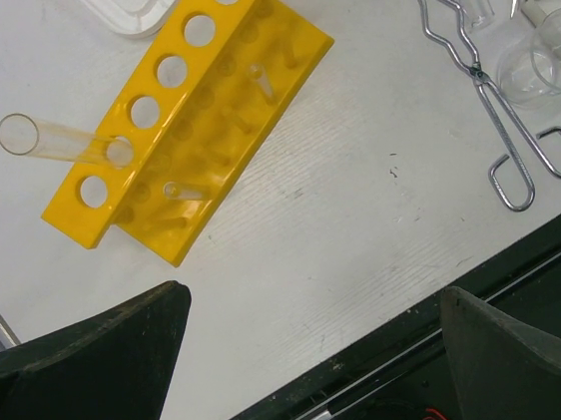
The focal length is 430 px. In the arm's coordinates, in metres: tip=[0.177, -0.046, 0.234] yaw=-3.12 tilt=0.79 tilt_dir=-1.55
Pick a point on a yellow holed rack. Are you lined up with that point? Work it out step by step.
Yellow holed rack: at (193, 137)
Spot straight below the gripper: (322, 239)
Error right in the image ≈ -0.106 m
Error up in the image ≈ 0.085 m
Image right, in the arm's axes = (cos(yaw), sin(yaw)) = (cos(-3.12), sin(-3.12)) = (-1.000, -0.022)
Image up, in the arm's axes = (-sin(yaw), cos(yaw)) = (0.022, -1.000)
Move = error right * image right + error up * image up = -0.106 * (-1.000, -0.022) + 0.085 * (0.022, -1.000) = (0.108, -0.083) m
Goal = tip + move = (0.177, -0.046) + (0.108, -0.083) = (0.285, -0.129) m
Distance to move = sqrt(0.108^2 + (-0.083)^2) = 0.136 m
Lined up (within 0.02 m)? 0.136 >= 0.02, so no
